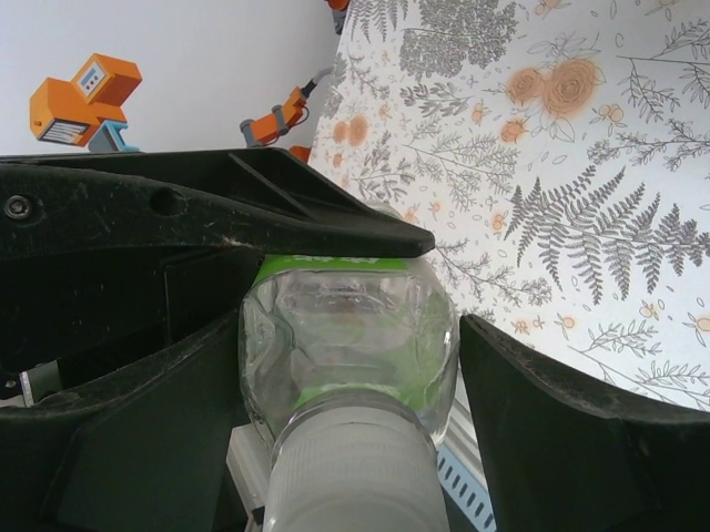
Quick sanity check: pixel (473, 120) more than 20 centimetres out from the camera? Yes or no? Yes.
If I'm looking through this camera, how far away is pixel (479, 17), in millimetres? 417 millimetres.
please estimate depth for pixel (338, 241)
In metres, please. 0.130 metres.
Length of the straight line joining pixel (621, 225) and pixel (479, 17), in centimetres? 24.5 centimetres.
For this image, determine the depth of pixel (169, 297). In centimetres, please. 15.8 centimetres.
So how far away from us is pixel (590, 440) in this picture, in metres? 0.065 metres.
